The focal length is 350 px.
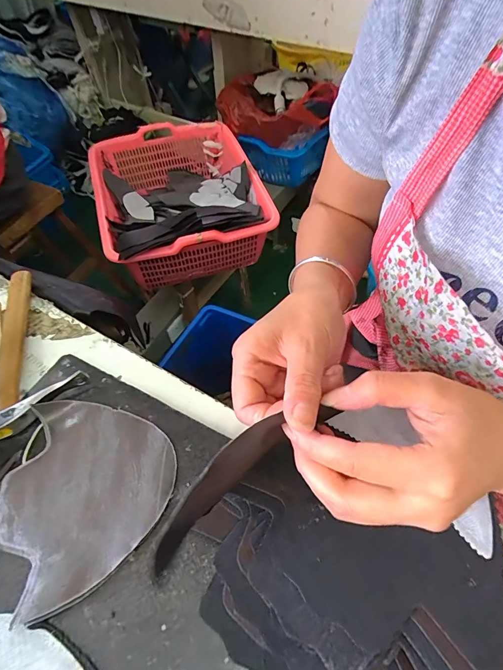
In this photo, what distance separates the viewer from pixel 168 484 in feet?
1.013

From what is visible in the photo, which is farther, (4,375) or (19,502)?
(4,375)

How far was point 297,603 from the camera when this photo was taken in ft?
0.703

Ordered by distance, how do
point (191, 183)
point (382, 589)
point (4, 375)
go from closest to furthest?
point (382, 589) → point (4, 375) → point (191, 183)

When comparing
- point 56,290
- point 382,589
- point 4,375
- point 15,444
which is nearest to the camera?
point 382,589

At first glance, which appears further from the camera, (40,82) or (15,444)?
(40,82)

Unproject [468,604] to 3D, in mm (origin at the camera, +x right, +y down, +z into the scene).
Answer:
(130, 163, 205)

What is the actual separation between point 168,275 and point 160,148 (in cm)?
47.2

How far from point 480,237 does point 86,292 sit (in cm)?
48.7

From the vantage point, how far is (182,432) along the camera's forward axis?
33.9 centimetres

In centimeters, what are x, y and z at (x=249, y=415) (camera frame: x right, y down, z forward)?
(-0.1, 4.7, 20.6)

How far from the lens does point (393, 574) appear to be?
21.8cm

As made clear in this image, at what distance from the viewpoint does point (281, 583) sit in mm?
220

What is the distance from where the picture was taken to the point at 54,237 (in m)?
1.109

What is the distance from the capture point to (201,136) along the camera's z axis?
109.9 cm

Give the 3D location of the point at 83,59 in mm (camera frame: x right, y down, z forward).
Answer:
(-793, -1305, 1726)

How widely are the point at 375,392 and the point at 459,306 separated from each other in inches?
2.93

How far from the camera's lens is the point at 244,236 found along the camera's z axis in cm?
79.3

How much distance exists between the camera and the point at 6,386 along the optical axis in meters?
0.382

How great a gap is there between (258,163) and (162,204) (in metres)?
0.602

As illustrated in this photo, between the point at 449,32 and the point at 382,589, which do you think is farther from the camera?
the point at 382,589

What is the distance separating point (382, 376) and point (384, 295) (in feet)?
0.346

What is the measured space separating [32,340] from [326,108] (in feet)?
4.576
